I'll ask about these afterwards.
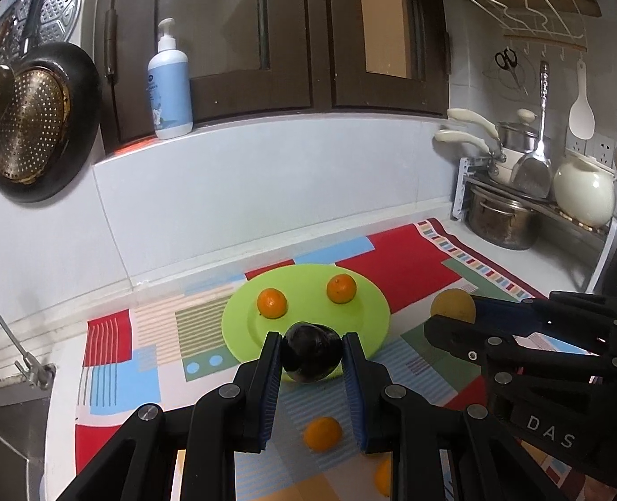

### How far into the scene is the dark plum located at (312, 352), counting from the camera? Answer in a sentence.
The z-distance from the camera to the dark plum located at (312, 352) is 0.103 m.

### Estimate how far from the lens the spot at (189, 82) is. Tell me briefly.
The depth of the spot at (189, 82) is 0.347 m.

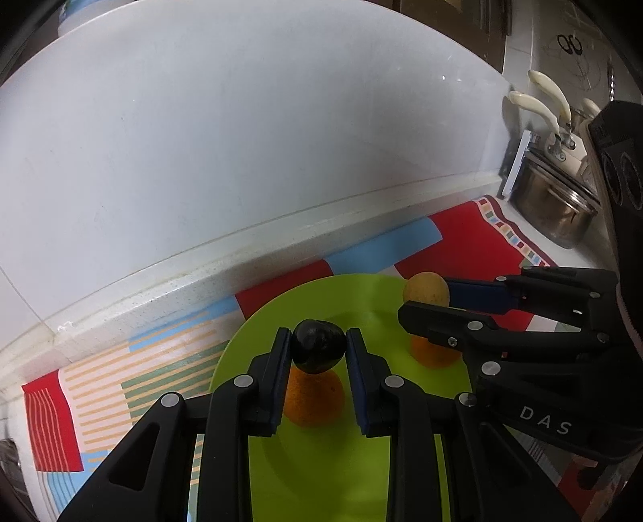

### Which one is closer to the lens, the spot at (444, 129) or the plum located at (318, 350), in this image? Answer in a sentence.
For the spot at (444, 129) versus the plum located at (318, 350), closer to the camera is the plum located at (318, 350).

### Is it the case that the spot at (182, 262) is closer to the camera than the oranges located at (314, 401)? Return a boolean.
False

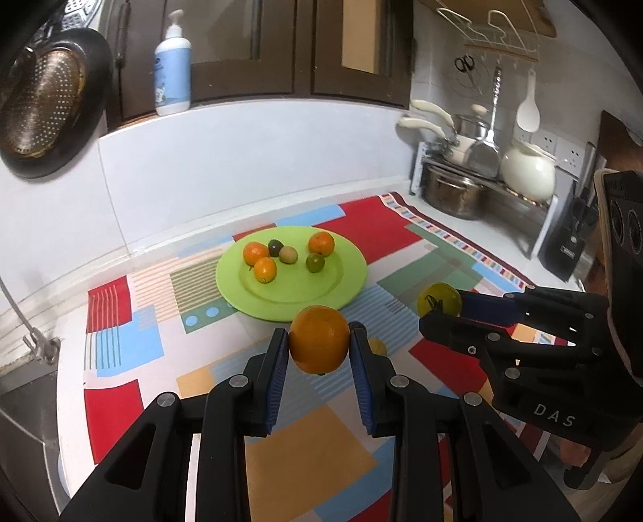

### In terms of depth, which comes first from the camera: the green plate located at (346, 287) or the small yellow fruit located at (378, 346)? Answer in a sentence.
The green plate located at (346, 287) and the small yellow fruit located at (378, 346) differ in depth, and the closer of them is the small yellow fruit.

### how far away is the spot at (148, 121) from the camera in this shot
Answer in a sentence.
The spot at (148, 121) appears at a camera distance of 0.244 m.

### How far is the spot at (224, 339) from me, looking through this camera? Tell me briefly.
The spot at (224, 339) sits 0.269 m from the camera.

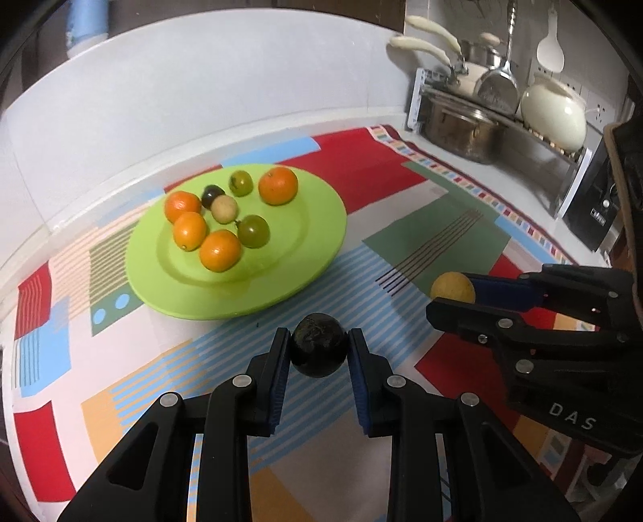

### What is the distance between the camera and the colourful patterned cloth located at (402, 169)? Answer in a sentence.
The colourful patterned cloth located at (402, 169) has a depth from the camera of 0.339 m.

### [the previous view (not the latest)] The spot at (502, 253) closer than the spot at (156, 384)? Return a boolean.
False

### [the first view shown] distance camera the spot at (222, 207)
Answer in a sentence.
The camera is separated from the spot at (222, 207) by 0.398 m.

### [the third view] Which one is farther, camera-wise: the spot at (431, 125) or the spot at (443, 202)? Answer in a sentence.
Seen from the camera, of the spot at (431, 125) and the spot at (443, 202) the further one is the spot at (443, 202).

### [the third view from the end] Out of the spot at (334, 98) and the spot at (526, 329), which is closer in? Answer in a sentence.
Out of the spot at (334, 98) and the spot at (526, 329), closest to the camera is the spot at (334, 98).

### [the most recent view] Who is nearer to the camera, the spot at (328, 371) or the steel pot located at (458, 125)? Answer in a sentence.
Measured from the camera, the closer of the spot at (328, 371) and the steel pot located at (458, 125) is the spot at (328, 371).

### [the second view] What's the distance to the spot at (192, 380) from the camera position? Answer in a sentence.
The spot at (192, 380) has a depth from the camera of 0.153 m.

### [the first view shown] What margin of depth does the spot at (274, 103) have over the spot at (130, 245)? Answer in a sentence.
Measured from the camera, the spot at (274, 103) sits behind the spot at (130, 245) by 0.072 m.

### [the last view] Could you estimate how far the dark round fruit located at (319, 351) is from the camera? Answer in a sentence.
The camera sees the dark round fruit located at (319, 351) at a depth of 0.105 m.

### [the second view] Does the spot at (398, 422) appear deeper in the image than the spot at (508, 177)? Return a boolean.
False

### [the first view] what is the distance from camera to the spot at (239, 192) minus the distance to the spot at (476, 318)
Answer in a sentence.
With the spot at (476, 318) set to zero depth, the spot at (239, 192) sits at 0.264 m.

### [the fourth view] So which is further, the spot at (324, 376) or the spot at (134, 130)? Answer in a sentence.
Ranking the spot at (324, 376) and the spot at (134, 130) by depth, the farther comes out as the spot at (134, 130).

